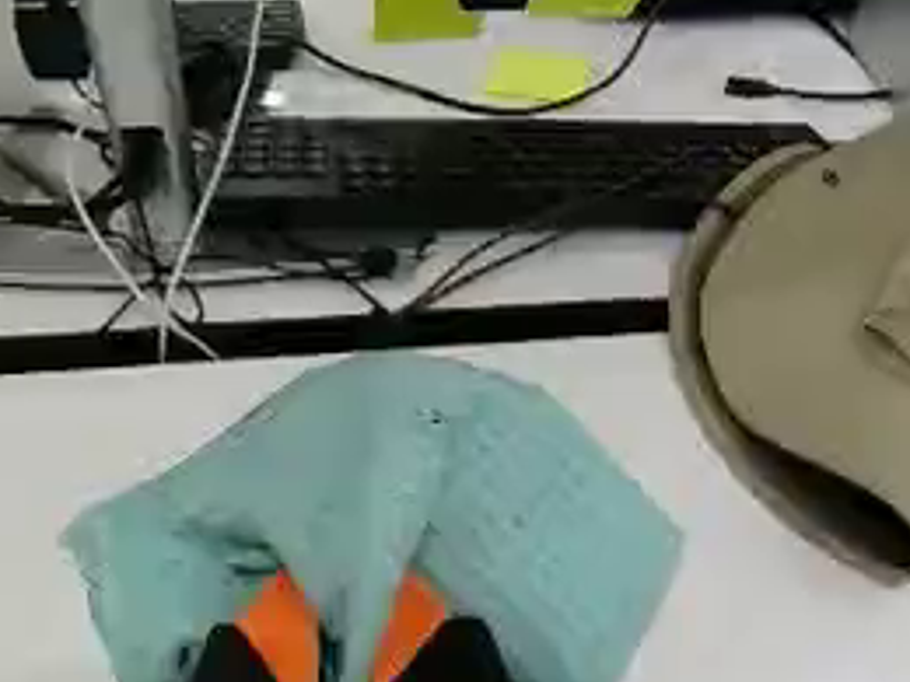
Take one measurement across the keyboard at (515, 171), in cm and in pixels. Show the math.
Physical span ≈ 32.7 cm
Edges: (229, 171), (736, 171)
Span in pixels = 736 − 229 = 507 px
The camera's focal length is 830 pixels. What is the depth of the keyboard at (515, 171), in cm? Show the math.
Distance from the camera = focal length × physical span / span in pixels = 830 × 32.7 / 507 = 53.5 cm
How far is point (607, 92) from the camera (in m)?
0.666
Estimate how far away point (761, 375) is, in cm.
44.1
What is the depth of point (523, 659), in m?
0.168
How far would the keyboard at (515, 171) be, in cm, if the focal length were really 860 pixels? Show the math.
Distance from the camera = focal length × physical span / span in pixels = 860 × 32.7 / 507 = 55.5 cm
